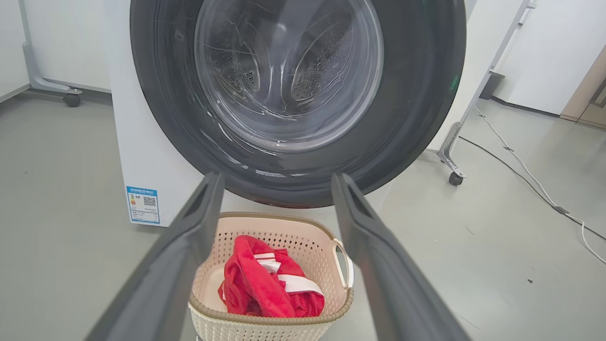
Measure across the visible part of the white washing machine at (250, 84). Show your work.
Actual size ≈ 55.0 cm
Edge pixels: (111, 84), (457, 84)
Apparent size = 457 − 111 = 346 px
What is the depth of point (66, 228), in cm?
62.8
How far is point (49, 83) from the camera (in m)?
1.085
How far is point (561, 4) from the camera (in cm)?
248.5
